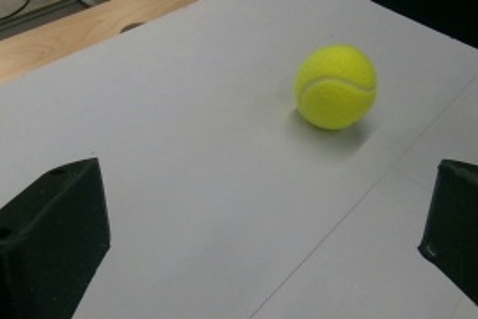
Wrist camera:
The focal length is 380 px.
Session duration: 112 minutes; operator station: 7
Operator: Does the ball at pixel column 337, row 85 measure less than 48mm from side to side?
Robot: No.
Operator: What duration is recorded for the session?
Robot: The recorded session duration is 112 minutes.
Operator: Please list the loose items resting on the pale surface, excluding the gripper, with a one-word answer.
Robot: Ball
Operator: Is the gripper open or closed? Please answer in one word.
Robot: Open
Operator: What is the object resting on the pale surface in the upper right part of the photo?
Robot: A tennis ball
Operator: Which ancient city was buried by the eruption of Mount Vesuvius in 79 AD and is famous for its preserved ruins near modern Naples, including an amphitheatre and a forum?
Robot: Pompeii
